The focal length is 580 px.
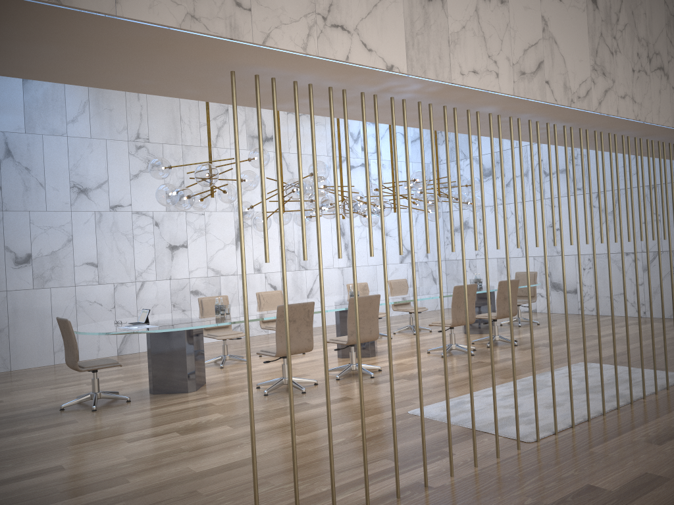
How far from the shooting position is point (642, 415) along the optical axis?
16.1 feet

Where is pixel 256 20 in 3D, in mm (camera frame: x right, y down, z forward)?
(-380, -1093, 2749)

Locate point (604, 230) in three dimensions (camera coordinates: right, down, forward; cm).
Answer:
(537, -44, 1173)

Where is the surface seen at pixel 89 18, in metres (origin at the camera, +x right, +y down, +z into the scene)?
(-1.00, -0.95, 2.37)

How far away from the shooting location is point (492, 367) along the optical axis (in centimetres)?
411

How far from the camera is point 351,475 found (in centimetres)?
393

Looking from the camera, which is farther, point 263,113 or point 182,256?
point 263,113

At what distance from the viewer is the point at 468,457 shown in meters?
4.14

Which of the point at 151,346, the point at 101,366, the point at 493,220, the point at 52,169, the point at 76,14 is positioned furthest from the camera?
the point at 493,220

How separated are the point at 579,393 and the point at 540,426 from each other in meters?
1.22

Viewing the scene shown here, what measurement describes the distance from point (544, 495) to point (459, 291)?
15.7 ft

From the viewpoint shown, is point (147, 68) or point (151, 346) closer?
point (147, 68)

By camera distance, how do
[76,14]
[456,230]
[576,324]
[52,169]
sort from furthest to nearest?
[456,230] → [576,324] → [52,169] → [76,14]

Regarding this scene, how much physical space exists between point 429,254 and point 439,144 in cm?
289

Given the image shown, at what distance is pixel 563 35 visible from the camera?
434 cm

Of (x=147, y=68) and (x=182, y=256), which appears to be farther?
(x=182, y=256)

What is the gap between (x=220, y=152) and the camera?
1140 cm

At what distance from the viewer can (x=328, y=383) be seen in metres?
3.24

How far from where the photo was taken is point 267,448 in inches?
181

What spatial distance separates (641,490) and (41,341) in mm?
8817

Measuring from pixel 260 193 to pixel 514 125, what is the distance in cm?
764

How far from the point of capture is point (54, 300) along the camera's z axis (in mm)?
9502

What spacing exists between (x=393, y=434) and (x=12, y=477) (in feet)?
9.44
